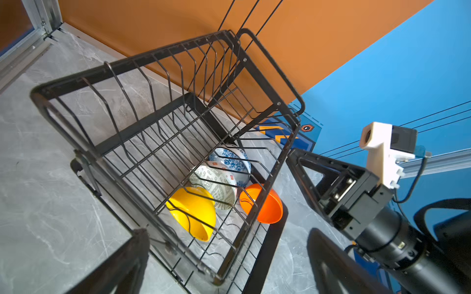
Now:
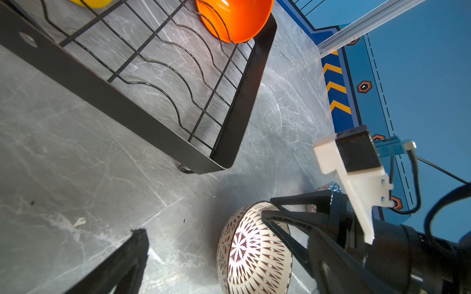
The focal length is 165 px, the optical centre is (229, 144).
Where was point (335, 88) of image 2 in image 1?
hidden
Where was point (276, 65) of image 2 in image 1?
[294, 217]
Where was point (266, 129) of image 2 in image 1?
[278, 280]
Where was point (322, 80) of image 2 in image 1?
hidden
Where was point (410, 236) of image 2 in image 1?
moved
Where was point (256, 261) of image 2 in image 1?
out of view
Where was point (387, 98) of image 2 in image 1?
hidden
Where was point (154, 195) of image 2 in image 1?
out of view
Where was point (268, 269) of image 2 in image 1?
out of view
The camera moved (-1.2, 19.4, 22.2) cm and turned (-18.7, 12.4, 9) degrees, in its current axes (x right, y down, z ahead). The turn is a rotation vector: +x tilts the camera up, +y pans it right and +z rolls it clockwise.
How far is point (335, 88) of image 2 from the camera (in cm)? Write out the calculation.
Match in image 1: hidden, so can't triangulate
Depth ≈ 69.9 cm
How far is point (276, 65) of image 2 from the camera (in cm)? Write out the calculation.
Match in image 1: (294, 217)
Lens distortion: small, but non-square pixels can throw off triangulation
Depth ≈ 41.5 cm
